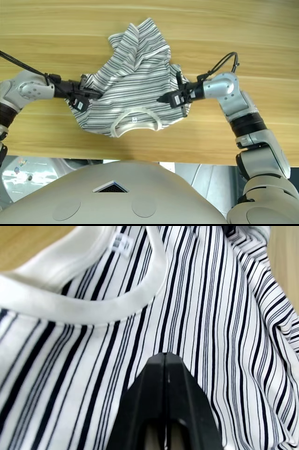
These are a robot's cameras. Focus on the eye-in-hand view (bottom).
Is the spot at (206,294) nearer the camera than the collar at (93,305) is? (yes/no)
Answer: No
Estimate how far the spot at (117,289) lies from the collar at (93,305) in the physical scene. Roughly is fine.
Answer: 3 centimetres
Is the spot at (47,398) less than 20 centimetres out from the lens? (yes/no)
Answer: Yes
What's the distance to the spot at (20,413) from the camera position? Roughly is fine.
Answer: 10 centimetres
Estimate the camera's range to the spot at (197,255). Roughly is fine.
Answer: 20 centimetres
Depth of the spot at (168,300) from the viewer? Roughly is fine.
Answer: 17 centimetres
